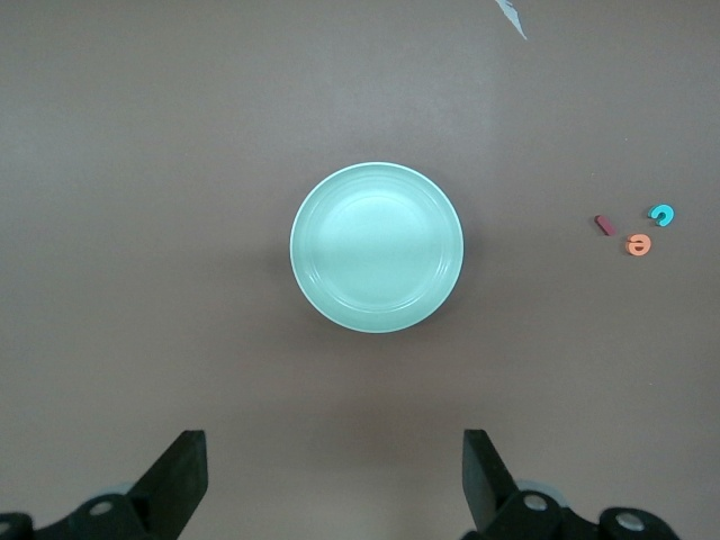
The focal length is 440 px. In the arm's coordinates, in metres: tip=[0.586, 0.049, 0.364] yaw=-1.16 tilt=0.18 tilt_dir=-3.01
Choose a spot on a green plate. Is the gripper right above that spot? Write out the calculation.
Green plate: at (376, 239)
Where the gripper would land: (369, 247)
Gap right in the picture: about 0.008 m
Gap up in the picture: about 0.009 m
Picture right, in the arm's axes = (cos(yaw), sin(yaw)) = (cos(-1.16), sin(-1.16)) = (0.399, -0.917)
Picture up, in the arm's axes = (-sin(yaw), cos(yaw)) = (0.917, 0.399)
Move = gap right * picture right + gap up * picture up = 0.008 * (0.399, -0.917) + 0.009 * (0.917, 0.399) = (0.011, -0.004) m
Goal = tip + move = (0.586, 0.049) + (0.011, -0.004) = (0.597, 0.045) m
Length of the move = sqrt(0.011^2 + (-0.004)^2) = 0.012 m
Lined up (within 0.02 m)? 0.012 < 0.02, so yes
